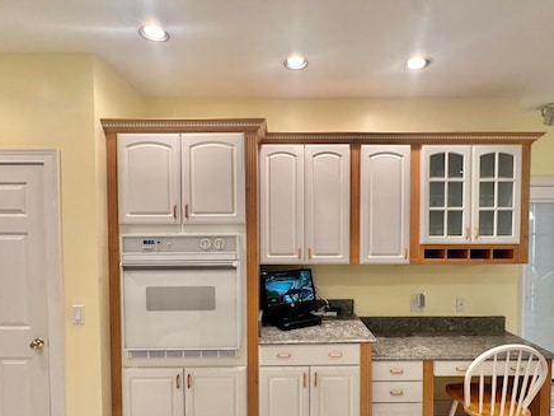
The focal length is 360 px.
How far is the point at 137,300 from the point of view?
231 cm

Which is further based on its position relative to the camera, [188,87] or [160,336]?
[188,87]

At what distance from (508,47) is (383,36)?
2.56ft

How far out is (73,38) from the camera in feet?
7.03

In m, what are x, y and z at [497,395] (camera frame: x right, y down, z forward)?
(1.54, 1.31, 2.37)

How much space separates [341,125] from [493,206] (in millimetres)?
1340

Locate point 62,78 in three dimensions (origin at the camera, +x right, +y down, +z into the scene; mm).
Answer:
(-1305, -781, 2306)

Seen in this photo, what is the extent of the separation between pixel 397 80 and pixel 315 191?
99cm

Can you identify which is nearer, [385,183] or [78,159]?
[78,159]

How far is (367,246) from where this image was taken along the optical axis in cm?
267

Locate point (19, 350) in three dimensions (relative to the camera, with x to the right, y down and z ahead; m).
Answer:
(-1.59, 0.89, 2.21)

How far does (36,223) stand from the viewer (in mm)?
2254

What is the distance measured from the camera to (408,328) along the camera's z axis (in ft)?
9.55

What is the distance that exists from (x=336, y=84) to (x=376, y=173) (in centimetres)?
73

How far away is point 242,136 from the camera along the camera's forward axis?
2.39 meters

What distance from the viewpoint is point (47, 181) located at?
2.26 metres

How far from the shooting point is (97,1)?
1802 mm

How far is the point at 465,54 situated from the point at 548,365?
213 cm

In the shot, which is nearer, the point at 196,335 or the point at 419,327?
the point at 196,335

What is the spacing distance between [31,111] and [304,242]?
1.93 meters

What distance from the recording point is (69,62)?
7.58ft
